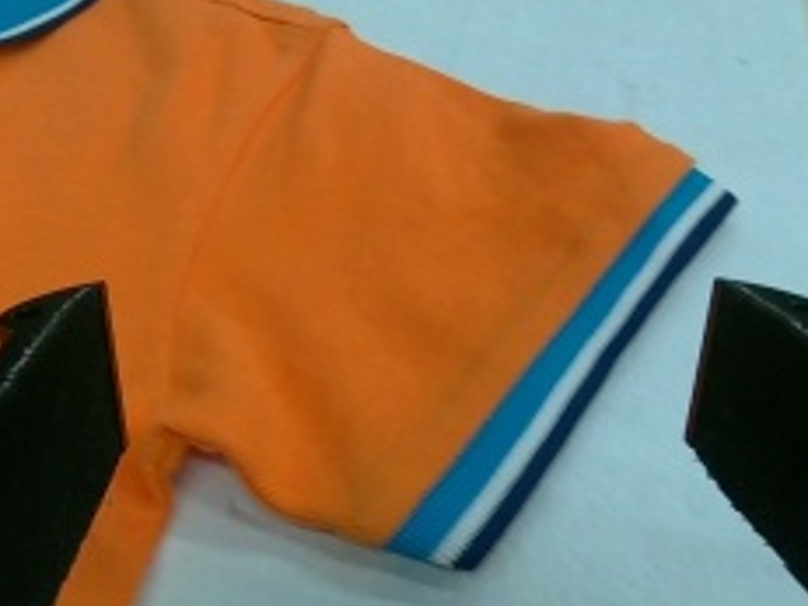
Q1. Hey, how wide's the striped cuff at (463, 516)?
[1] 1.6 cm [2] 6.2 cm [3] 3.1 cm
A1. 1

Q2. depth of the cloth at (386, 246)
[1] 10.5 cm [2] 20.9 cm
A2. 2

